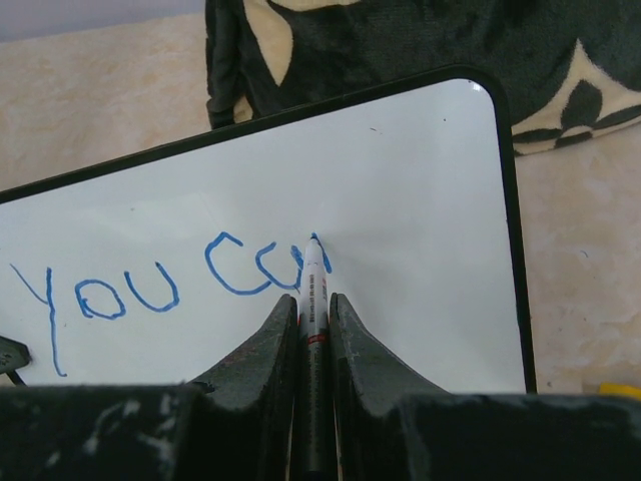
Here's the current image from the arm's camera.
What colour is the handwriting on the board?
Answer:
The handwriting is blue.
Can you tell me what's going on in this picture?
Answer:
A gripper holds a slim, pen-like object with a white tip over a dark-edged whiteboard with handwritten letters on it, with a dark patterned cloth lying nearby on a tan tiled surface.
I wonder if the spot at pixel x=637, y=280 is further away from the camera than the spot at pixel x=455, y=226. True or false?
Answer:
True
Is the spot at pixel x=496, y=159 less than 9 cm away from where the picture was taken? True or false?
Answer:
False
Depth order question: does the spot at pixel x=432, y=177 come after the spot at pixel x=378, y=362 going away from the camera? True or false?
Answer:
True
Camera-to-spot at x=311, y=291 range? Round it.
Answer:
15 cm from the camera.
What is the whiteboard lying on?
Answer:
A tan tiled surface
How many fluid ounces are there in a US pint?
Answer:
16 fluid ounces
